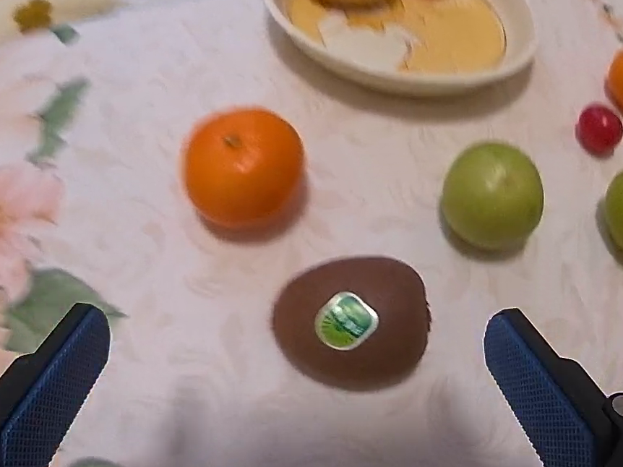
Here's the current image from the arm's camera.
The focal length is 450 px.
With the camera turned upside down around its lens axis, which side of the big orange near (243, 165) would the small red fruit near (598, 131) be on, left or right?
Left

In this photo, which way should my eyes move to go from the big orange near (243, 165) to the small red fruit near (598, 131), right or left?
Right

